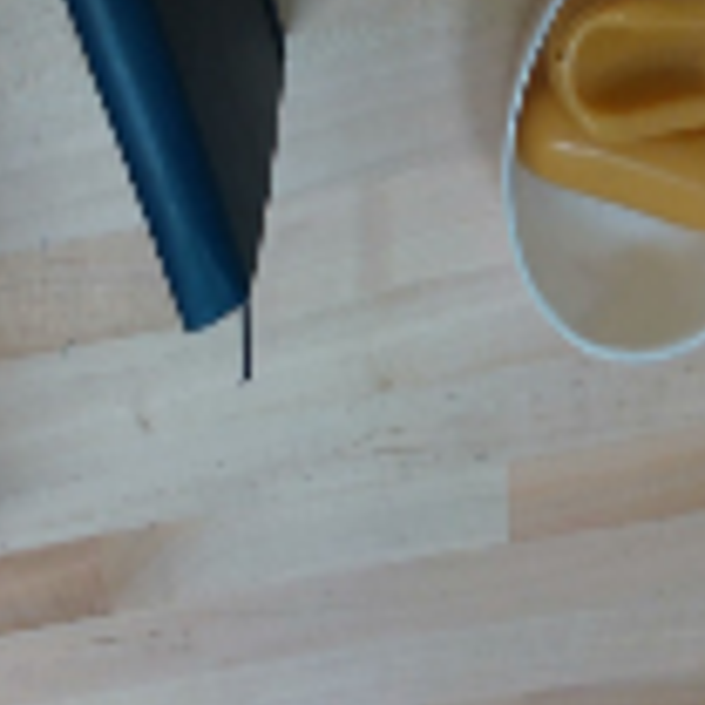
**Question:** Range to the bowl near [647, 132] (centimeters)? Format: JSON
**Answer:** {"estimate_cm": 29.7}

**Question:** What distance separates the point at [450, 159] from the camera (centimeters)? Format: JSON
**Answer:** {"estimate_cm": 33.8}

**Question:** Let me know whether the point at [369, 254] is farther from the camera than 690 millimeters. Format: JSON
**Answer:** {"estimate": false}

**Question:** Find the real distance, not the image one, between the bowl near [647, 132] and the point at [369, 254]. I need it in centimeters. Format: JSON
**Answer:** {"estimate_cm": 11.1}

